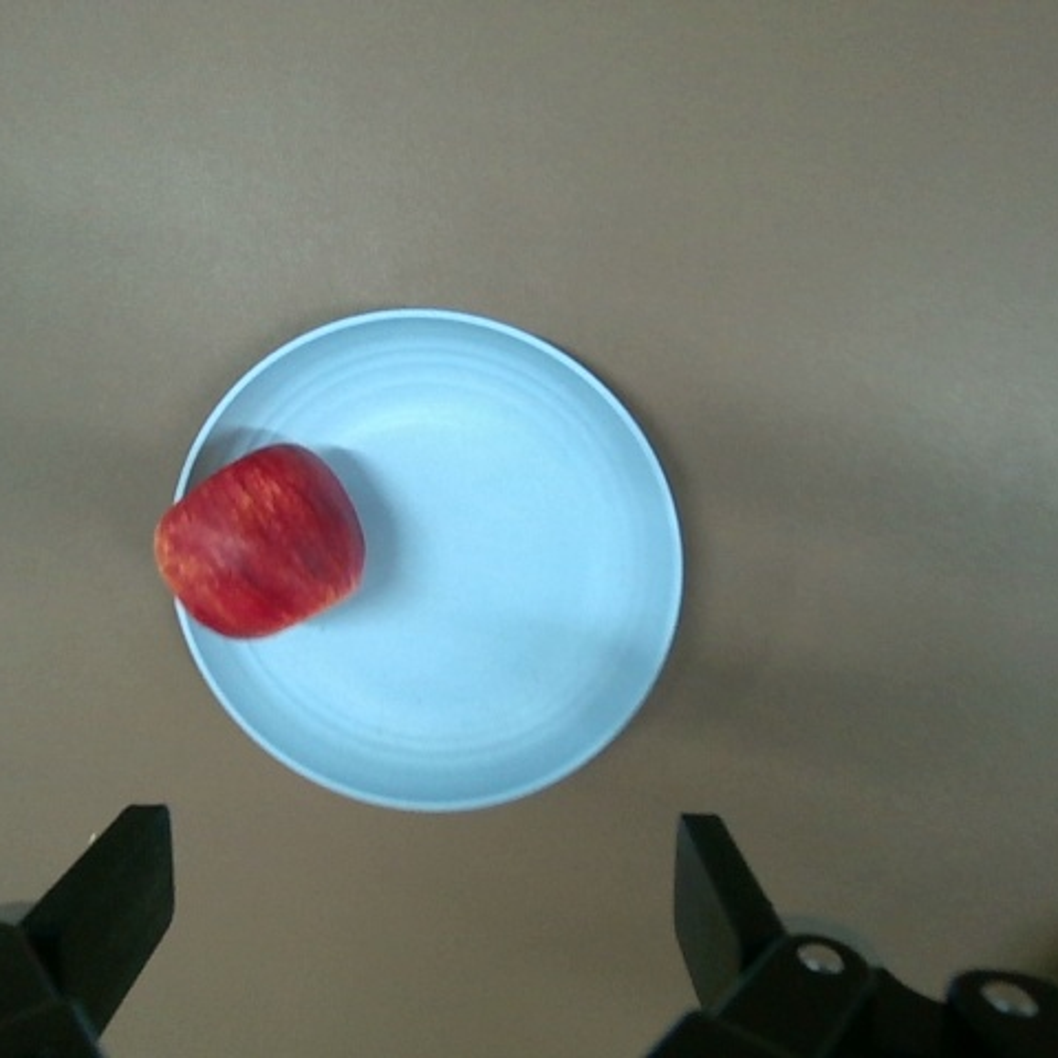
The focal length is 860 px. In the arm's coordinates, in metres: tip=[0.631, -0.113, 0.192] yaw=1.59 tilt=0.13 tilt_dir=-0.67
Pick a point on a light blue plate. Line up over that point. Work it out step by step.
Light blue plate: at (499, 644)
Where the gripper would land: (491, 604)
Gap right in the image ≈ 0.003 m
Gap up in the image ≈ -0.017 m
Image right, in the arm's axes = (cos(yaw), sin(yaw)) = (cos(1.59), sin(1.59)) = (-0.019, 1.000)
Image up, in the arm's axes = (-sin(yaw), cos(yaw)) = (-1.000, -0.019)
Move = gap right × image right + gap up × image up = 0.003 × (-0.019, 1.000) + (-0.017) × (-1.000, -0.019) = (0.017, 0.003) m
Goal = tip + move = (0.631, -0.113) + (0.017, 0.003) = (0.648, -0.110) m
Distance to move = √(0.017² + 0.003²) = 0.017 m
Lined up to begin with (within 0.02 m)? 0.017 < 0.02, so yes
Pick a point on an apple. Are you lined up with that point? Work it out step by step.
Apple: at (258, 549)
Where the gripper would land: (491, 604)
Gap right in the image ≈ -0.074 m
Gap up in the image ≈ 0.035 m
Image right, in the arm's axes = (cos(yaw), sin(yaw)) = (cos(1.59), sin(1.59)) = (-0.019, 1.000)
Image up, in the arm's axes = (-sin(yaw), cos(yaw)) = (-1.000, -0.019)
Move = gap right × image right + gap up × image up = -0.074 × (-0.019, 1.000) + 0.035 × (-1.000, -0.019) = (-0.034, -0.075) m
Goal = tip + move = (0.631, -0.113) + (-0.034, -0.075) = (0.597, -0.188) m
Distance to move = √((-0.034)² + (-0.075)²) = 0.082 m
Lined up (within 0.02 m)? 0.082 ≥ 0.02, so no
